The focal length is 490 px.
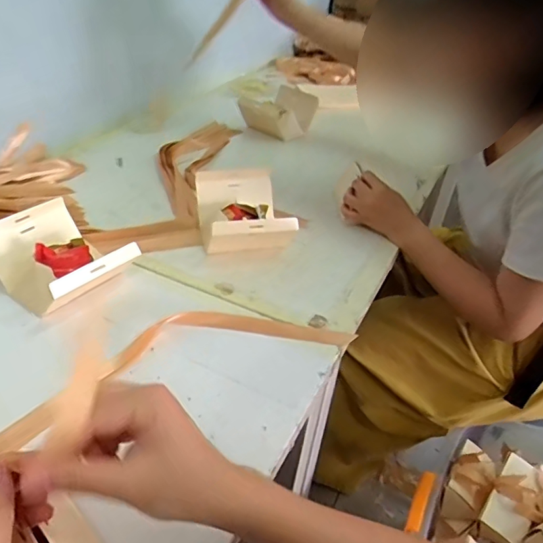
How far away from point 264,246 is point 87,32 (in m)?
0.60

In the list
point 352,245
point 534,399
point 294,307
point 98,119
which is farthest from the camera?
point 98,119

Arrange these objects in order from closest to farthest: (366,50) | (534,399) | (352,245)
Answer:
(352,245) < (534,399) < (366,50)

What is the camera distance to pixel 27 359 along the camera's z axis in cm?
55.7

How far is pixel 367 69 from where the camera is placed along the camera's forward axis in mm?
1284

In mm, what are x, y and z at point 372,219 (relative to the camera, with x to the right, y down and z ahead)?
(168, -87, 813)

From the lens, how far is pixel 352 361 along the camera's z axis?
3.115ft

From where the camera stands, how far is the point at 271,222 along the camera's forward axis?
2.294 ft

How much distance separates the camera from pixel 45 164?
905 millimetres

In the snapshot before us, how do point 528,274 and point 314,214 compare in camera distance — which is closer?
point 528,274

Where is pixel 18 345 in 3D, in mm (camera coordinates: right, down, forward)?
(-295, 86, 568)

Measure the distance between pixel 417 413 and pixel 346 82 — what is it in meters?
0.97

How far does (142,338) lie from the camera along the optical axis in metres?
0.59

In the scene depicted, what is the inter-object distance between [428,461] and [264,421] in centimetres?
108.5

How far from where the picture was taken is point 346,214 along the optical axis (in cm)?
83.8

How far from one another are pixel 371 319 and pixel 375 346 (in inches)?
2.05

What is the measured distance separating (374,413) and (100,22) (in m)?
0.97

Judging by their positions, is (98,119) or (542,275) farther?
(98,119)

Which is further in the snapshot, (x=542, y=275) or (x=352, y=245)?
(x=352, y=245)

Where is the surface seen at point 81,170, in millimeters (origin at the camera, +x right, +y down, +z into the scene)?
(-360, -192, 927)

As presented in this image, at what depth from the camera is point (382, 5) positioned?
3.246 feet

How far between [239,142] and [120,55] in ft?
1.00

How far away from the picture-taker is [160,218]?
2.660 ft
